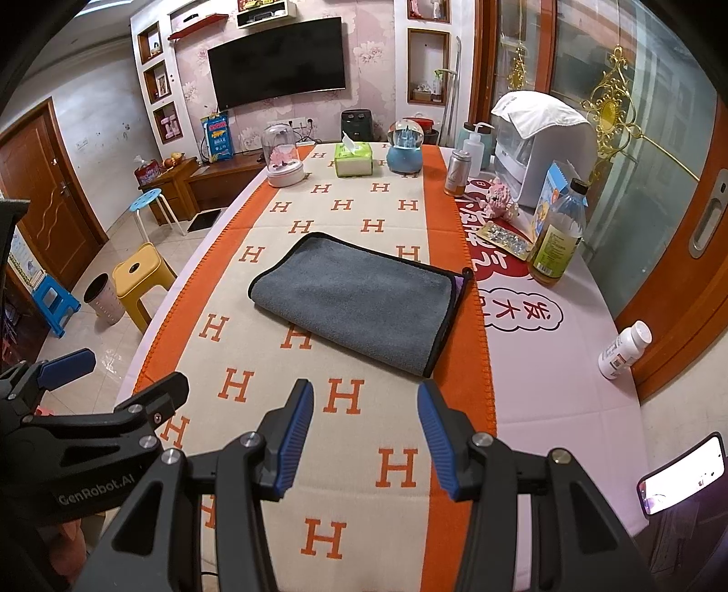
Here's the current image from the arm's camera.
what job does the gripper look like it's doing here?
It looks like it's folding a grey cloth on a table.
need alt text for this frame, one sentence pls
Black gripper fingers with blue tips reach toward a folded grey towel on a table covered with an orange and cream H-patterned cloth.
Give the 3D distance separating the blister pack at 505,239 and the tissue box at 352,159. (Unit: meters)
0.431m
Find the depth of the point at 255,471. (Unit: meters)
0.071m
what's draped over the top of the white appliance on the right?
a white cloth
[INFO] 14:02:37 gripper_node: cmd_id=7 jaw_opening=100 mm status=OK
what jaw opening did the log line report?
100 mm
